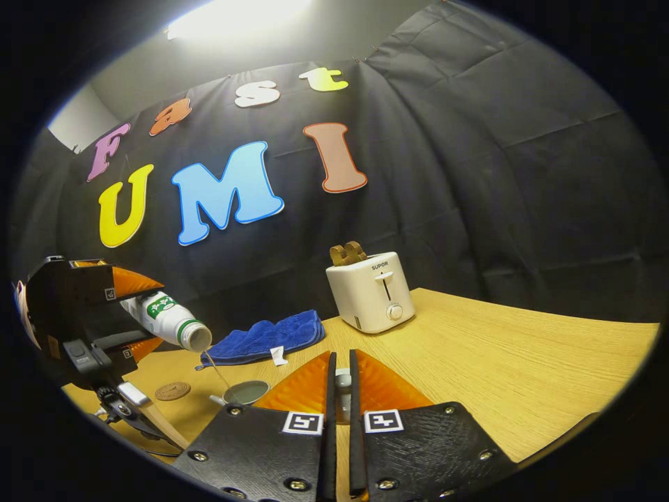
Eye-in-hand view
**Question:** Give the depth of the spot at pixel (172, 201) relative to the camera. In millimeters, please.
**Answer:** I'd estimate 612 mm.

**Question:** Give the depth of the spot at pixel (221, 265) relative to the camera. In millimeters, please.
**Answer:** I'd estimate 624 mm.

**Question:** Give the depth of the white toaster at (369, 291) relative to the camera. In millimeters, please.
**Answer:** I'd estimate 422 mm.

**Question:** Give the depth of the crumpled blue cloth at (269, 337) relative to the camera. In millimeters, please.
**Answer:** I'd estimate 449 mm.

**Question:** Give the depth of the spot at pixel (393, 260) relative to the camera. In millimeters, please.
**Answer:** I'd estimate 443 mm.

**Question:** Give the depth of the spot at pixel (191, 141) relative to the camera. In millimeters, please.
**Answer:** I'd estimate 655 mm.

